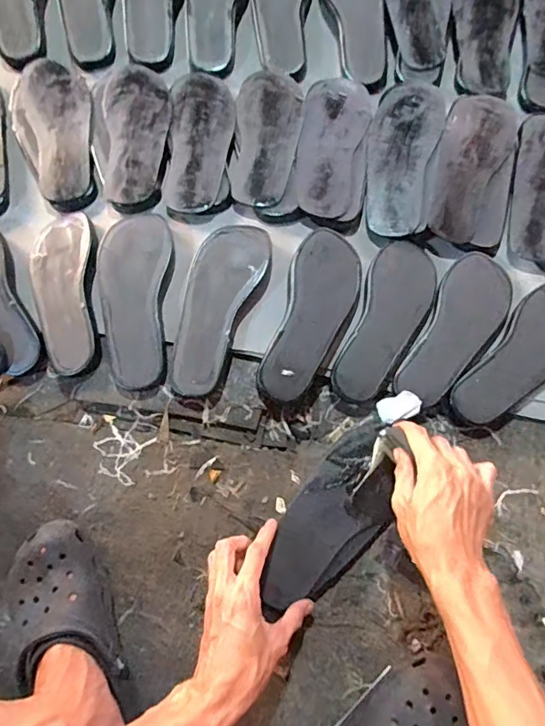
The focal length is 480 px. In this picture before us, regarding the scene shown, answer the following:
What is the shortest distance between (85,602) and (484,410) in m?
0.51

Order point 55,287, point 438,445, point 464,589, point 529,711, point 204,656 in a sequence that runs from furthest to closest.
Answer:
1. point 55,287
2. point 438,445
3. point 204,656
4. point 464,589
5. point 529,711

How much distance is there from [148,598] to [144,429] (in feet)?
0.64

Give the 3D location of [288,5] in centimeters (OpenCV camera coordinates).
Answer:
(2.4, -55.8, 74.6)

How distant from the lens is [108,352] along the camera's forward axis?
0.59 meters

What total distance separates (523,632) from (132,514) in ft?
1.50

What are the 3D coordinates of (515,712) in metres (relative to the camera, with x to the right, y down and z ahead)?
(0.170, 0.244, 0.334)

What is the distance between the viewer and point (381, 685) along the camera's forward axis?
521 mm

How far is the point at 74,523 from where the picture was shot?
21.42 inches

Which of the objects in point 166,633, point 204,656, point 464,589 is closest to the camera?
point 464,589

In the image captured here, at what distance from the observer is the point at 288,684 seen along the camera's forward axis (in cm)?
52.8

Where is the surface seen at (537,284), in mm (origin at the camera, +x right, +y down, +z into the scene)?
(349, -104, 631)

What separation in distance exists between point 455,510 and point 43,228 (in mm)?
618

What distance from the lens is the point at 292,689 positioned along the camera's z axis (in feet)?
1.73

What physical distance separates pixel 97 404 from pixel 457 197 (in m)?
0.55

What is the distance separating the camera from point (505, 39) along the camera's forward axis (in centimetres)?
72.4

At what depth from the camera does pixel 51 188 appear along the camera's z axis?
66.6 cm

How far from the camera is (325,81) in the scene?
0.72 meters

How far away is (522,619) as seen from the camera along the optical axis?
1.704 ft

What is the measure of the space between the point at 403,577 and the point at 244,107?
0.67 metres

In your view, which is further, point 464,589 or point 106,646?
point 106,646

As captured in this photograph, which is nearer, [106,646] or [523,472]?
[106,646]
